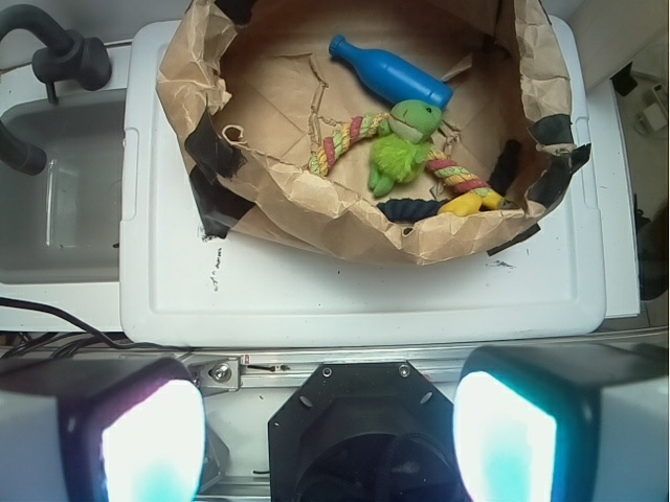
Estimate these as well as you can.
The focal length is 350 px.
How far are the spot at pixel 420,187 and the spot at pixel 355,288 from each other? [cm]
Answer:
9.5 cm
How far away does the spot at pixel 355,288 sit from the point where this was shot? [cm]
Answer:
28.1 cm
Next, the distance between the spot at pixel 493,87 and the spot at pixel 306,261. [cm]
Answer:
21.1 cm
Please tell me the depth of the spot at pixel 493,87 as seen from the camera. [cm]
Answer:
27.4 cm
What's the depth of the spot at pixel 306,261 in this frame? [cm]
Answer:
28.4 cm
